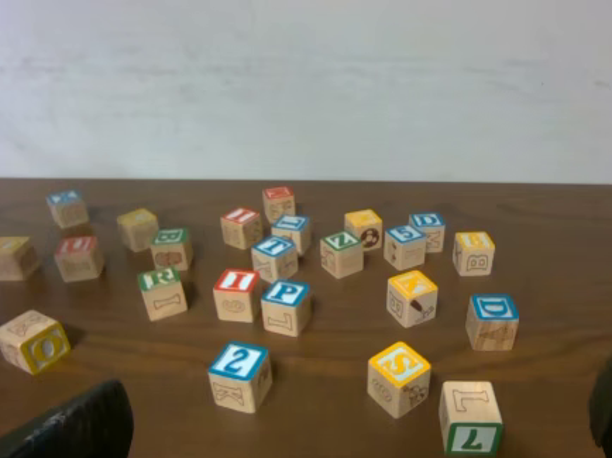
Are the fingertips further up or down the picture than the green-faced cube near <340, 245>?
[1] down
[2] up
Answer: [1]
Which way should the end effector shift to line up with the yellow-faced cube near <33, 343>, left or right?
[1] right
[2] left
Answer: [2]
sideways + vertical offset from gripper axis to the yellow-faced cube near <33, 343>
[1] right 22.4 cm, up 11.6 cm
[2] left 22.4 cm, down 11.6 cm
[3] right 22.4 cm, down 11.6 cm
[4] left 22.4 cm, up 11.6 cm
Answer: [2]
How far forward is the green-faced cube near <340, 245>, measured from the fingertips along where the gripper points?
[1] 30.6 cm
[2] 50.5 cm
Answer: [1]
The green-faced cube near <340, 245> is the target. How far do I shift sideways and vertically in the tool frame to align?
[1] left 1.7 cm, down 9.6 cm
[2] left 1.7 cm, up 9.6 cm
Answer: [1]
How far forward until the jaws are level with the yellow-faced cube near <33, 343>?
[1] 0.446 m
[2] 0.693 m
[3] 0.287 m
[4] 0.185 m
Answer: [4]
